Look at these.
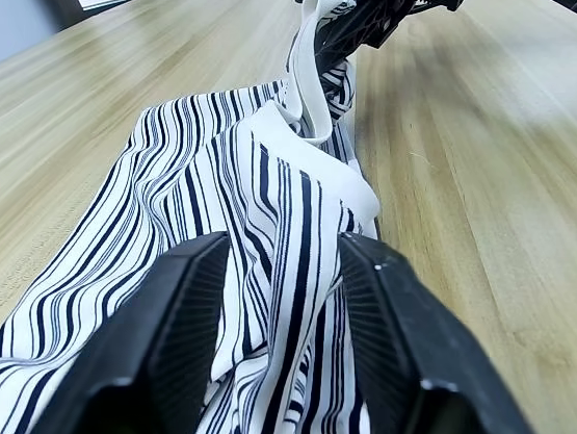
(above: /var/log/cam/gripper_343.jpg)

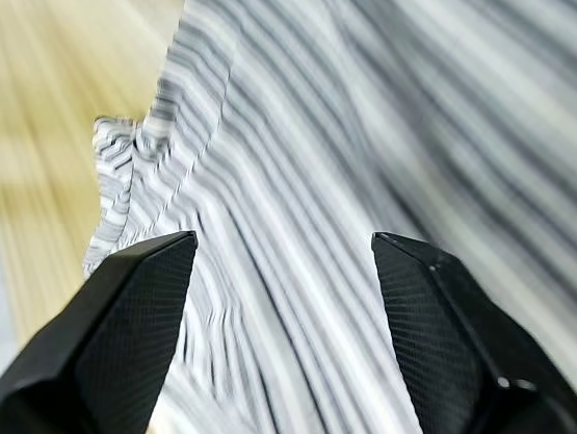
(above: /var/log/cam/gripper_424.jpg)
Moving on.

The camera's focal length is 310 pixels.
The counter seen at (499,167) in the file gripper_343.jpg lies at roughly 202 mm from the camera.
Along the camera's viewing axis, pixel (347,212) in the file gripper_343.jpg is 118 mm out.
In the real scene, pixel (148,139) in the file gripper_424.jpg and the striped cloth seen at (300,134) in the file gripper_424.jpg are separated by 138 mm, point to point.
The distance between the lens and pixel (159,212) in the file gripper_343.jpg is 216 mm.
